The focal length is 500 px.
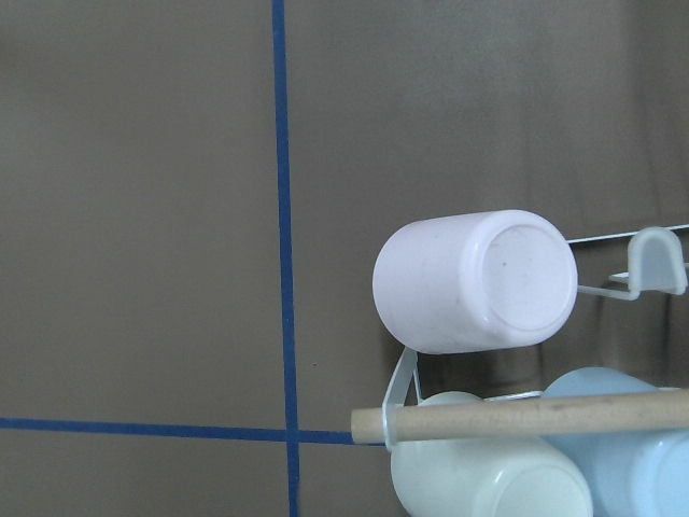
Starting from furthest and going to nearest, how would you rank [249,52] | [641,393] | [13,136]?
1. [13,136]
2. [249,52]
3. [641,393]

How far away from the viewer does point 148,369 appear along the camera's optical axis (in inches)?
16.49

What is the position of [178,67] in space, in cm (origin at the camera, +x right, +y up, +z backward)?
(-13.7, 15.5, -40.6)

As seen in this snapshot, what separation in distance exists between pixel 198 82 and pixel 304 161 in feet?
0.364

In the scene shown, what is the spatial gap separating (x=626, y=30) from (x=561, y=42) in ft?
0.136

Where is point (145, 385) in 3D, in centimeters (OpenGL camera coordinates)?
(-16.9, -10.8, -42.0)

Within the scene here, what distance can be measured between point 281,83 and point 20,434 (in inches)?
15.30

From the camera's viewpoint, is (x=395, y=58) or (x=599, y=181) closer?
(x=599, y=181)

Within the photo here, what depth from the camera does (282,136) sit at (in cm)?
38.9

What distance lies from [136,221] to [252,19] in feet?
0.620

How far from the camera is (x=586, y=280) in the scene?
0.343 metres

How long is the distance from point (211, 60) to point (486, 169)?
233mm

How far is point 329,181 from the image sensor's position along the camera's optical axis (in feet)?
1.251

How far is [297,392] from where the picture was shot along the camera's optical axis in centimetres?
39.1

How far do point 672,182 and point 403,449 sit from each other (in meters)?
0.250

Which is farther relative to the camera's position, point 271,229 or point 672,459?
point 271,229

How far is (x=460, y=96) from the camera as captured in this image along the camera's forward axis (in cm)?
35.9

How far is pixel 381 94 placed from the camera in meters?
0.371

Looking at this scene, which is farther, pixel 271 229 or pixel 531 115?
pixel 271 229

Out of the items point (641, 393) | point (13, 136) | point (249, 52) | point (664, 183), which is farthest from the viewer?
point (13, 136)

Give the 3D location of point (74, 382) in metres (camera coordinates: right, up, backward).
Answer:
(-0.237, -0.110, -0.435)

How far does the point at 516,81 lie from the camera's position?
0.350 m

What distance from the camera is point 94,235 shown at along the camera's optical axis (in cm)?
42.7
